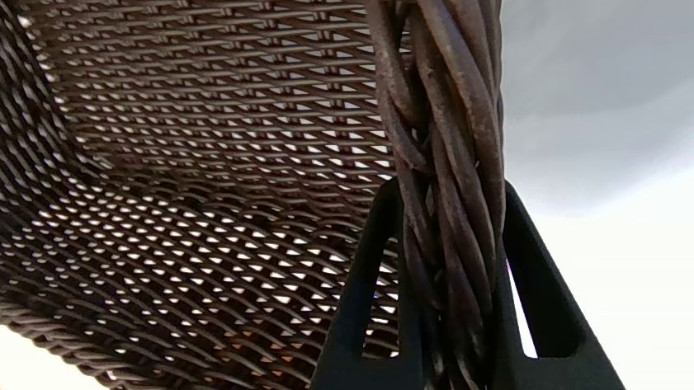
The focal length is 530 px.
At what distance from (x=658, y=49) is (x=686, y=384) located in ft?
0.656

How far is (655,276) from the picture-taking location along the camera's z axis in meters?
0.277

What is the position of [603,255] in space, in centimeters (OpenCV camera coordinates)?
(14.4, 3.4, 28.8)

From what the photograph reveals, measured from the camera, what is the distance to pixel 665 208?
0.848ft

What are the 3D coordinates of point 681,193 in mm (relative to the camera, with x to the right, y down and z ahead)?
(166, -1, 251)

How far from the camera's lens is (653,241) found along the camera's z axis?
0.885ft

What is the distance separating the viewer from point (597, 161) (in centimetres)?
26.4

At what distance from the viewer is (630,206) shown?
26.7 cm

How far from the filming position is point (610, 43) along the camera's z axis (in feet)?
0.764

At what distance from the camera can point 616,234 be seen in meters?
0.278

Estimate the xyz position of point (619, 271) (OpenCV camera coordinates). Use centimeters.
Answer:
(15.3, 4.3, 28.7)

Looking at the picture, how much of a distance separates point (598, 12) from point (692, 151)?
80 millimetres

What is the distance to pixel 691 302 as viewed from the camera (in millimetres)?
271

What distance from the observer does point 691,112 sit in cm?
23.1
